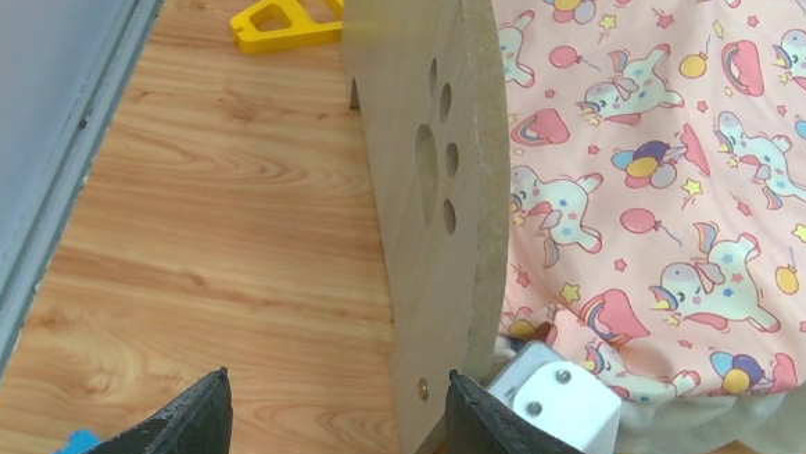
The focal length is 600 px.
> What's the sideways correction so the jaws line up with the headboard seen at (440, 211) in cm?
4.4 to the right
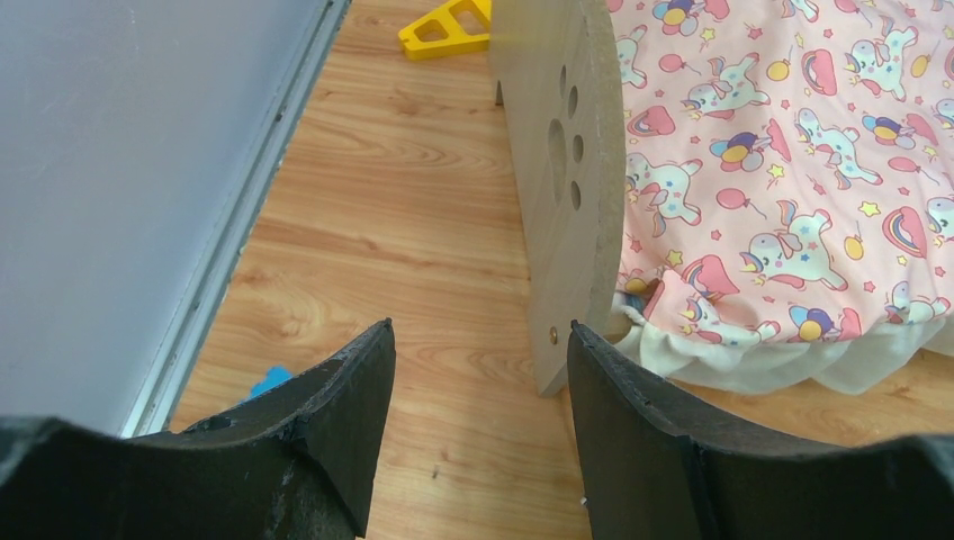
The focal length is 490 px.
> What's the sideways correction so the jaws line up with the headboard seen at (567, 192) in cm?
4.5 to the right
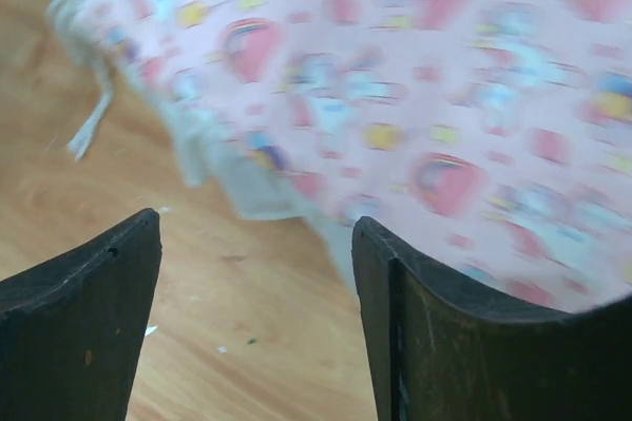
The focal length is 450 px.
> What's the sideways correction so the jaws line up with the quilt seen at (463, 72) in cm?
10.5 to the right
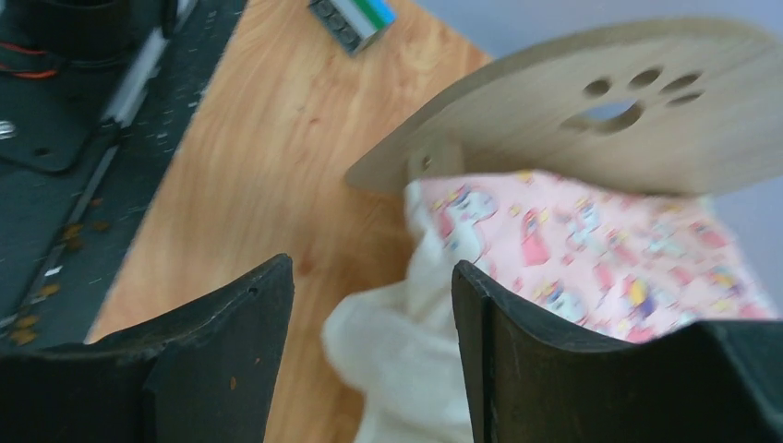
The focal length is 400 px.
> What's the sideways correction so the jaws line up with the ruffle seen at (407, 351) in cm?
1.6 to the right
